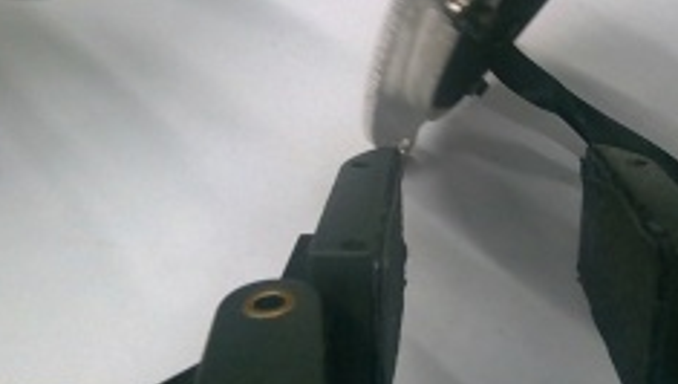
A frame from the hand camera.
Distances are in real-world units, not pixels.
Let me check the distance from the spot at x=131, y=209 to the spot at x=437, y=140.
3 inches
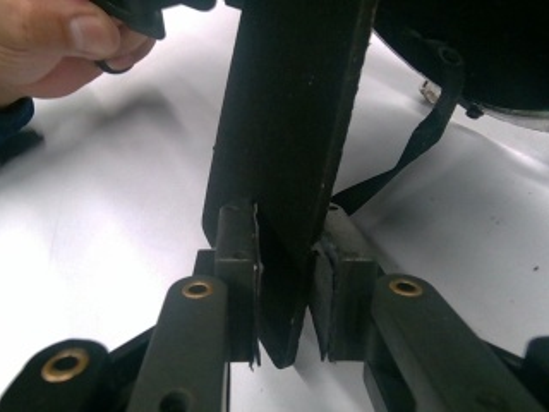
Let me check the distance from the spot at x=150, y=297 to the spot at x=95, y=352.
4 inches
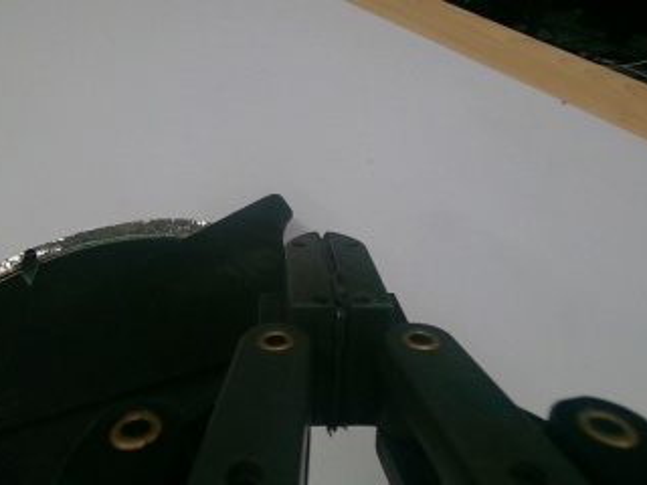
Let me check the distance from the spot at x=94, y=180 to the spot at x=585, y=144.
11 inches
